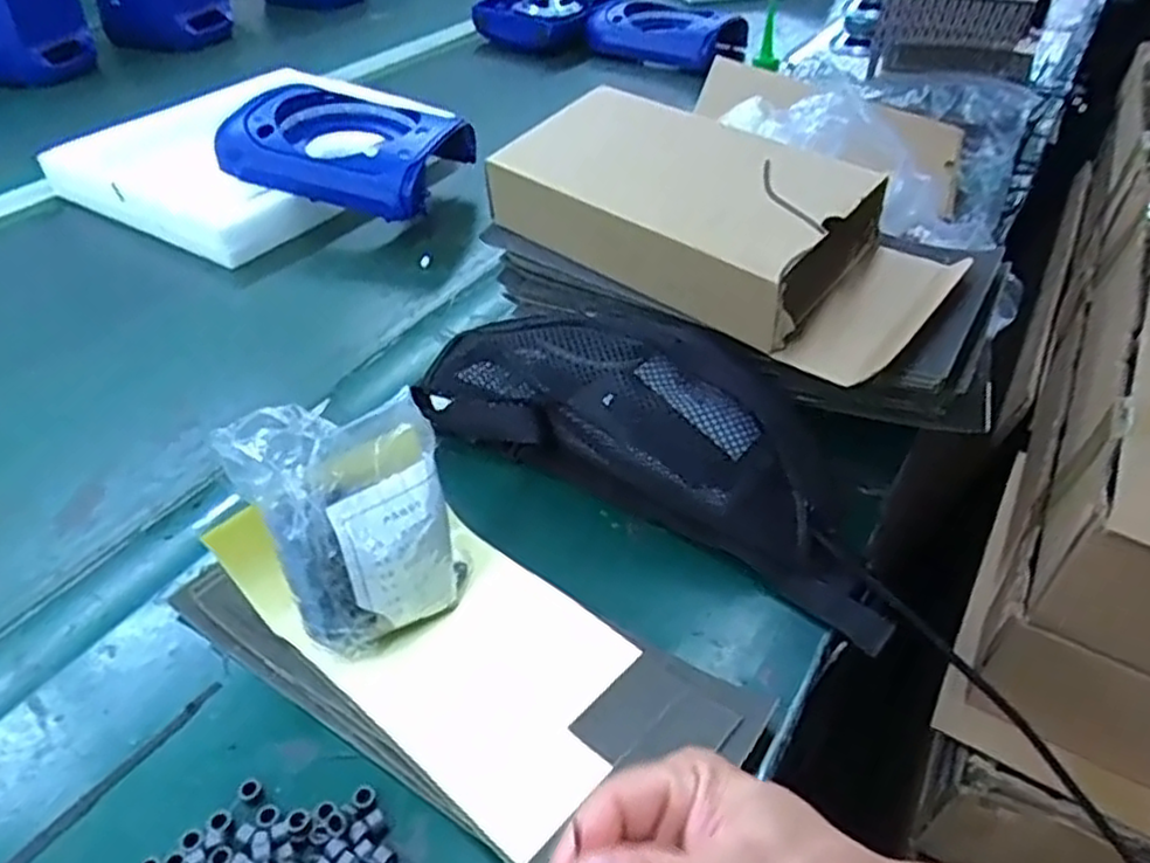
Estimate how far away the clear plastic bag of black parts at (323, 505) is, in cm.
42.7
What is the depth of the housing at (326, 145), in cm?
84.9
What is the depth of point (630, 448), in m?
0.471
